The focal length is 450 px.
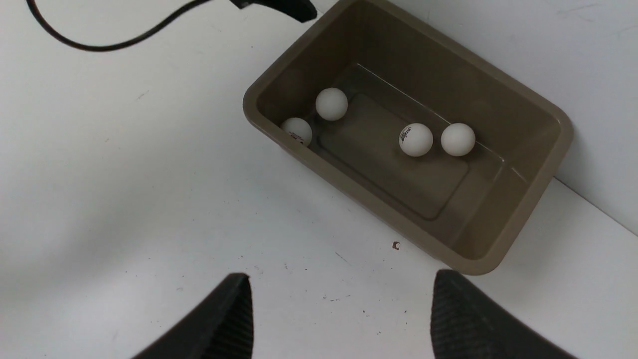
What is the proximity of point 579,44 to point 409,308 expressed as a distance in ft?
1.034

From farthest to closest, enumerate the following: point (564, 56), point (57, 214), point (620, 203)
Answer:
point (620, 203), point (57, 214), point (564, 56)

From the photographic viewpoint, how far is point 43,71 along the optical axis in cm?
57.0

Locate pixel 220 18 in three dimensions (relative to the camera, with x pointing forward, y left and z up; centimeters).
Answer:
(63.1, 15.1, 23.5)

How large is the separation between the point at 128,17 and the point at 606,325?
2.319 feet

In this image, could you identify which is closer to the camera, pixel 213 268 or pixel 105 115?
pixel 213 268

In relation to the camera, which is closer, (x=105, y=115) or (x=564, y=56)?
(x=564, y=56)

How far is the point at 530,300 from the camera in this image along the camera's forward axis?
50.9 cm

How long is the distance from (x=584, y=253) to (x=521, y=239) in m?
0.078

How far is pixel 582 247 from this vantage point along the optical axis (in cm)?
54.3

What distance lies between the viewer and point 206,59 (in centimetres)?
60.1

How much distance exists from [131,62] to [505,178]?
0.496 metres

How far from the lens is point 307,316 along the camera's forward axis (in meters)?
0.479

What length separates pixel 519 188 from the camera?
477 millimetres

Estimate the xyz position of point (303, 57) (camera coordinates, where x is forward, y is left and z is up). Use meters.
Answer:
(0.524, 0.029, 0.151)

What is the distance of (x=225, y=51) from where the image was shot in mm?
609

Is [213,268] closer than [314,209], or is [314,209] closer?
[213,268]

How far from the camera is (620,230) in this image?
21.91 inches

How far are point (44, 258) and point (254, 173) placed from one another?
0.238m

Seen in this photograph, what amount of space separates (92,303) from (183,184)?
155 millimetres

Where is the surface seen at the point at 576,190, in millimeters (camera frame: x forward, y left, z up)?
(573, -313, -4)

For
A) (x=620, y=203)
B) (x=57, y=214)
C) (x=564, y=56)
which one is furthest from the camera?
(x=620, y=203)

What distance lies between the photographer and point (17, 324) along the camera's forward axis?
44.9 cm
